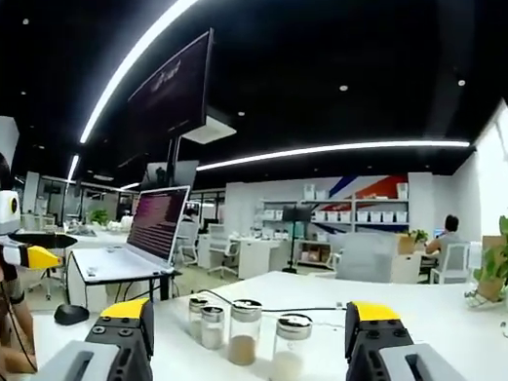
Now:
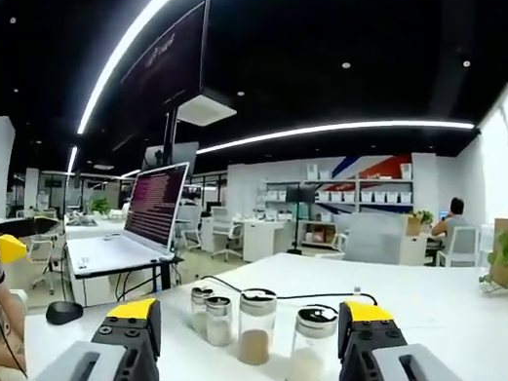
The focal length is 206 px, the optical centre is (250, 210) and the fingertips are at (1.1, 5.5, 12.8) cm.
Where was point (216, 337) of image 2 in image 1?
[210, 341]
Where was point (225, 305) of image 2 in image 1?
[218, 313]
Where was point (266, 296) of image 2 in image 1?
[252, 306]
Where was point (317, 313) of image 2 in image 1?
[293, 319]
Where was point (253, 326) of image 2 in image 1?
[241, 332]
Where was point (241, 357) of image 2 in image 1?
[231, 358]
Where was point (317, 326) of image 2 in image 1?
[294, 330]
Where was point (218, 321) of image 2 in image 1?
[212, 328]
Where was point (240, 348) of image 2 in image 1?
[230, 351]
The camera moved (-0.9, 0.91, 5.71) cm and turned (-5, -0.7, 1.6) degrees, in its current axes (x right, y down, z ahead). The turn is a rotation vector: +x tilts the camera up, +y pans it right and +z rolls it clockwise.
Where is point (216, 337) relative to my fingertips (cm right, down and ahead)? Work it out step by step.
Match in image 1: (210, 341)
Lens distortion: too large to triangulate
Estimated depth ≈ 30.7 cm
Right of the camera ≈ -5.9 cm
Down from the camera ≈ 22.1 cm
Offset = (right, down, depth) − fingertips = (-5.9, 22.1, 30.7) − (1.1, 5.5, 12.8) = (-7.0, 16.6, 17.9) cm
Between the fingers? no
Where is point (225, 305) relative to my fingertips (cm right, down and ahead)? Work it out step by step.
Match in image 1: (218, 313)
Lens distortion: too large to triangulate
Estimated depth ≈ 31.5 cm
Right of the camera ≈ -4.1 cm
Down from the camera ≈ 15.7 cm
Offset = (right, down, depth) − fingertips = (-4.1, 15.7, 31.5) − (1.1, 5.5, 12.8) = (-5.2, 10.2, 18.7) cm
Between the fingers? no
